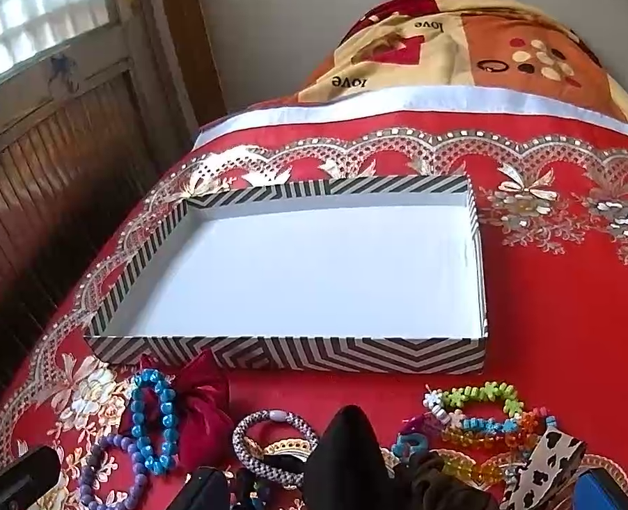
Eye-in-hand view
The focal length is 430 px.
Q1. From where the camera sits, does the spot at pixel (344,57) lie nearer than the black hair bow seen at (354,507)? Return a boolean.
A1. False

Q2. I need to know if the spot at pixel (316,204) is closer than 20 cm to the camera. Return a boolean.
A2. False

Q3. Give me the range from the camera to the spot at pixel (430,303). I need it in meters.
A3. 0.321 m.

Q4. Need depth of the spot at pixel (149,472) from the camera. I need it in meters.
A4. 0.257 m.

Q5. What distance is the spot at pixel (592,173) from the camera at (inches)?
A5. 17.2 in.

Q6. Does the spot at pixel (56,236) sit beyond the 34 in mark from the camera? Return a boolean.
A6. False

